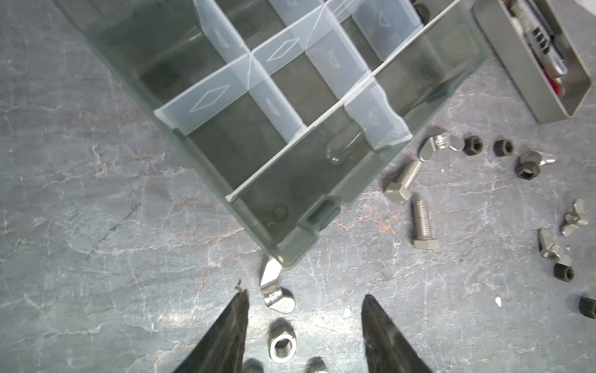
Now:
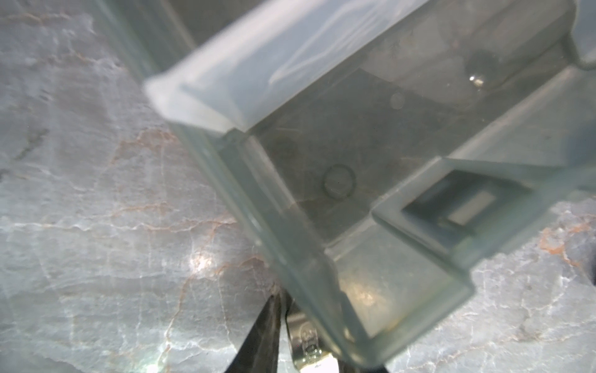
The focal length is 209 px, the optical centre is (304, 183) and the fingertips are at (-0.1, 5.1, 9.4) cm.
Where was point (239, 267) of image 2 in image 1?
[232, 258]
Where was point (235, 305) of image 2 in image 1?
[231, 280]
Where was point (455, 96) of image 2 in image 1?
[326, 166]
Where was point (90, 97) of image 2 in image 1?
[161, 186]
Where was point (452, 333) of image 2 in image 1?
[346, 280]
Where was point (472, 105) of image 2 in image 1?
[334, 169]
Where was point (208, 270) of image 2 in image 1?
[217, 262]
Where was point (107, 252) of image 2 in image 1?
[166, 259]
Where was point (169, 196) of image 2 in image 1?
[197, 227]
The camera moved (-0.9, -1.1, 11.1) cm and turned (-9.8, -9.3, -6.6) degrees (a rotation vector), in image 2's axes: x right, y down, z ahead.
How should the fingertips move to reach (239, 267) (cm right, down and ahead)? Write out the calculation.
Same point in image 1: (232, 258)
Lens distortion: small
Without the rotation = (232, 258) rotated by (9.8, 9.3, 6.6) degrees = (265, 211)
Parallax in y = 211 - 267 = -56 px
Pixels from centre = 211 - 183 = 28 px
Depth = (focal length * move down - pixels from centre * move ahead) / parallax = (209 * (-1.1) - 28 * 11.1) / (-56) = (-229.9 - 310.8) / (-56) = -540.7 / (-56) = 9.7 cm
Right of the camera ~ -3.0 cm
Down from the camera ~ 3.6 cm
From the fingertips = (right, down, depth) - fingertips = (-3.0, 3.6, 9.7) - (-0.1, 5.1, 9.4) = (-2.9, -1.5, 0.3) cm
Between the fingers? maybe
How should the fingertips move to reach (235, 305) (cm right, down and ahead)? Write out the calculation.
Same point in image 1: (231, 280)
Lens distortion: small
Without the rotation = (231, 280) rotated by (9.8, 9.3, 6.6) degrees = (263, 230)
Parallax in y = 230 - 305 = -75 px
Pixels from centre = 230 - 183 = 47 px
Depth = (focal length * move down - pixels from centre * move ahead) / parallax = (209 * (-1.1) - 47 * 11.1) / (-75) = (-229.9 - 521.7) / (-75) = -751.6 / (-75) = 10.0 cm
Right of the camera ~ -3.3 cm
Down from the camera ~ 5.5 cm
From the fingertips = (right, down, depth) - fingertips = (-3.3, 5.5, 10.0) - (-0.1, 5.1, 9.4) = (-3.2, 0.4, 0.6) cm
Between the fingers? maybe
